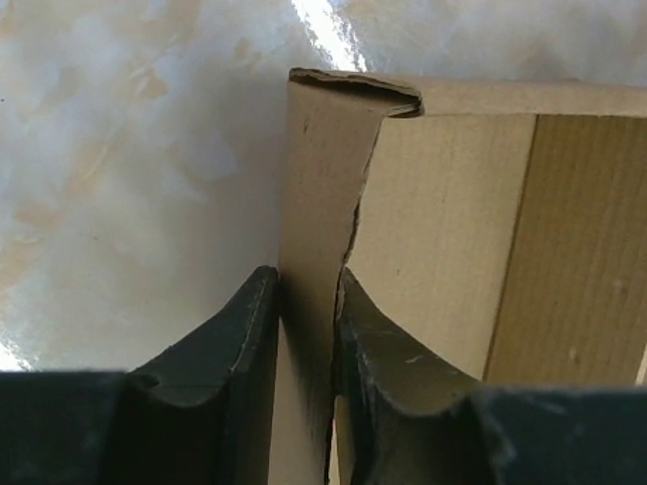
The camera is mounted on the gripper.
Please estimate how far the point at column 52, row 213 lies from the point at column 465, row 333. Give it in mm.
140 millimetres
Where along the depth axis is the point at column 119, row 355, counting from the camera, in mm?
165 millimetres
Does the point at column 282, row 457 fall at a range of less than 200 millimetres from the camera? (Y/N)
Y
